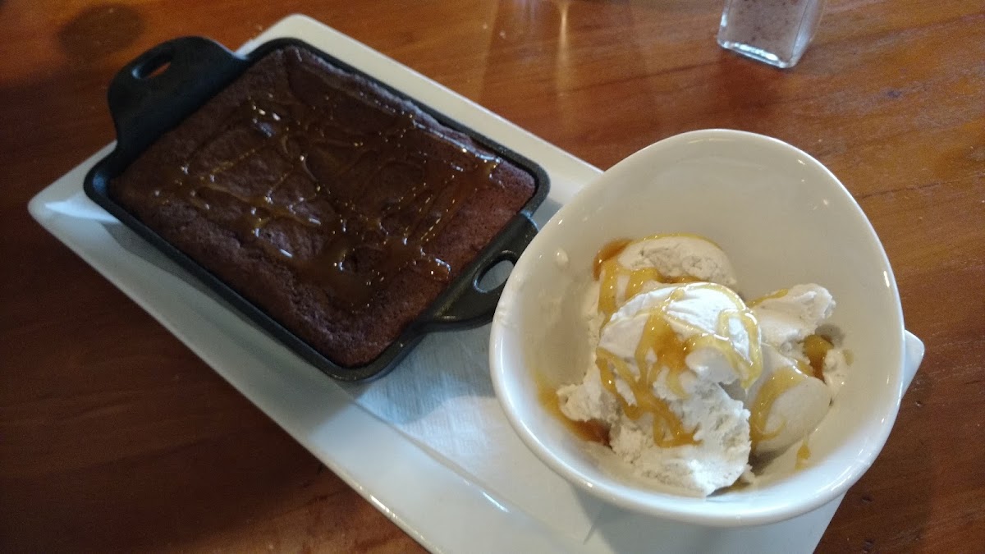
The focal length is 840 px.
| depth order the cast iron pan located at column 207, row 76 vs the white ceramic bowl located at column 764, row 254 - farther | The cast iron pan |
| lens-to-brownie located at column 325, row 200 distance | 331 millimetres |
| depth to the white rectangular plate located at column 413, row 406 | 301 millimetres |
